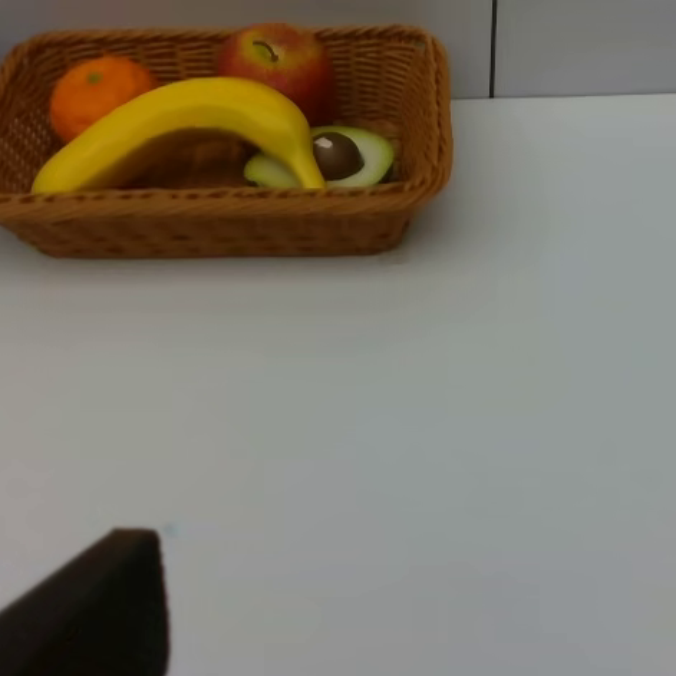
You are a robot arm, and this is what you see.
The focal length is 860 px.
[request] does the tool need to go right to center on the tan basket at (191,207)
(Y/N)
[reply] N
[request] With 0.2 meters more along my pointing direction, would I still be short of the banana at (114,149)? (Y/N)
[reply] Y
[request] Along the gripper's forward direction, how far do the fingertips have left to the tan basket at (191,207) (m)? Leave out the unit.
[reply] 0.342
